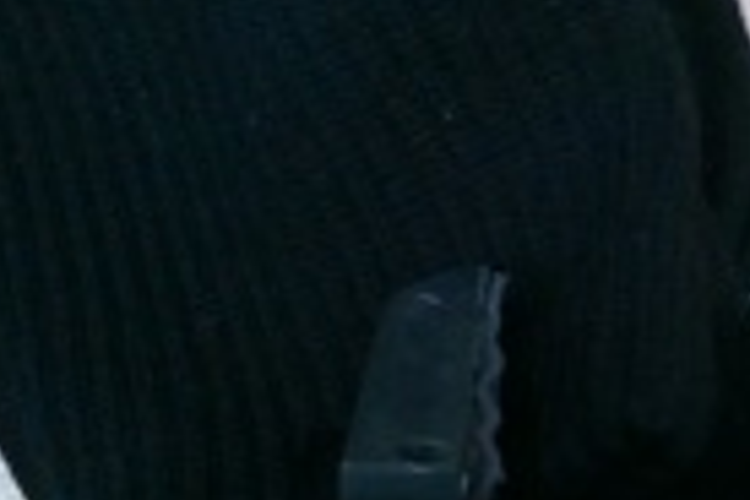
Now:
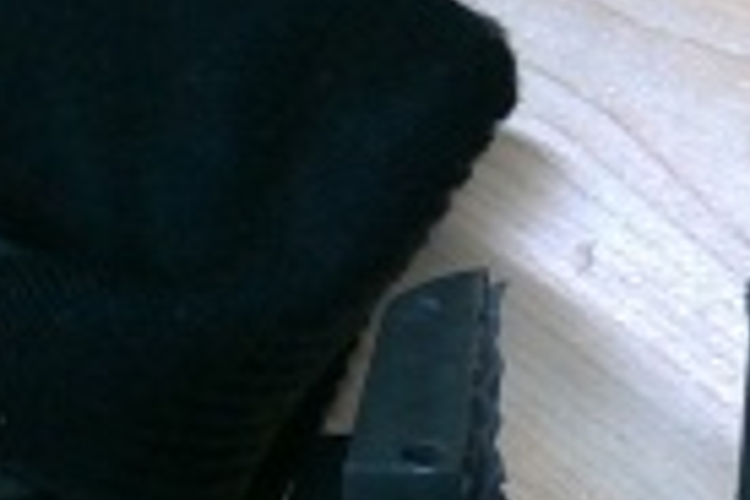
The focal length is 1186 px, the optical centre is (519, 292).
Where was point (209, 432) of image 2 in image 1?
moved
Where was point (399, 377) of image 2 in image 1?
on the gripper
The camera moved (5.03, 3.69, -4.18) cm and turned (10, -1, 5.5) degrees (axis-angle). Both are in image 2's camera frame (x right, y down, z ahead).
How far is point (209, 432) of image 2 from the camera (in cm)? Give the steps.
Match in image 1: it moved, so can't triangulate
Estimated depth ≈ 12.6 cm
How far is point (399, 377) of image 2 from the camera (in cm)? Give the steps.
Match in image 1: it moves with the camera, so can't triangulate
Estimated depth ≈ 8.0 cm
